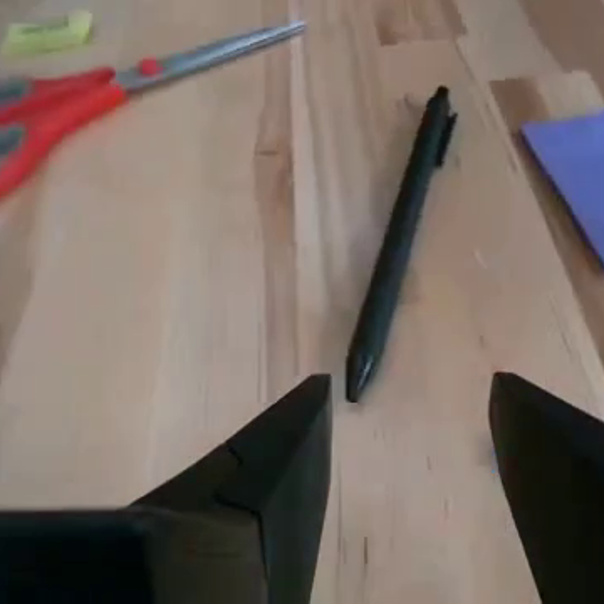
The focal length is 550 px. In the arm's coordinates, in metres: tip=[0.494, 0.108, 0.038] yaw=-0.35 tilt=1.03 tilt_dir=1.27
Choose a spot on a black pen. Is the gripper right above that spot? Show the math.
Black pen: pixel (437, 123)
Where the gripper would land: (423, 474)
Gap right in the picture ≈ 0.015 m
Gap up in the picture ≈ 0.135 m
Picture right, in the arm's axes = (cos(yaw), sin(yaw)) = (cos(-0.35), sin(-0.35)) = (0.939, -0.343)
Picture up, in the arm's axes = (-sin(yaw), cos(yaw)) = (0.343, 0.939)
Move = gap right × picture right + gap up × picture up = 0.015 × (0.939, -0.343) + 0.135 × (0.343, 0.939) = (0.060, 0.122) m
Target = tip + move = (0.494, 0.108) + (0.060, 0.122) = (0.554, 0.230) m
Distance to move = √(0.060² + 0.122²) = 0.136 m
Lined up (within 0.02 m)? 0.136 ≥ 0.02, so no
